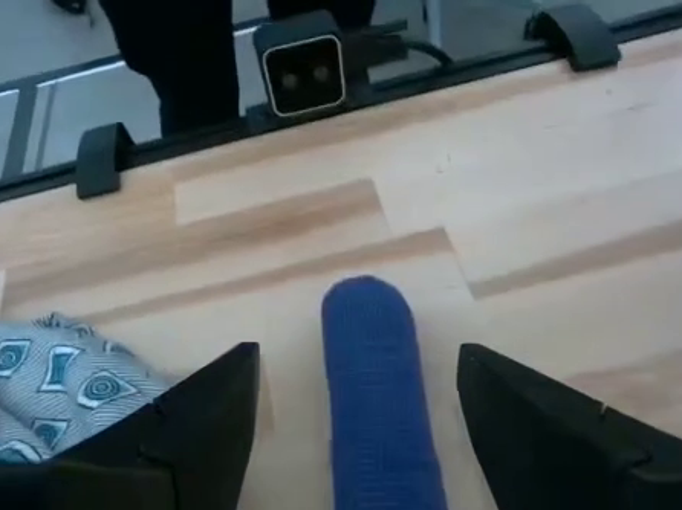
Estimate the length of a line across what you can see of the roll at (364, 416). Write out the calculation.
Actual size ≈ 3.5 cm
Opposite edges: (331, 420), (427, 410)
Size in the image = sqrt((427 - 331)^2 + (420 - 410)^2) = 97 px
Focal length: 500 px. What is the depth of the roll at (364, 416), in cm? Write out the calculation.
Depth = focal length * actual size / size in the image = 500 * 3.5 / 97 = 18.0 cm
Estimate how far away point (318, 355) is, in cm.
22.8
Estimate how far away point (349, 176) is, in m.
0.282
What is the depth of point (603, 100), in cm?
28.8
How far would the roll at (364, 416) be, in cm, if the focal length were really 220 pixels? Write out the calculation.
Depth = focal length * actual size / size in the image = 220 * 3.5 / 97 = 7.9 cm
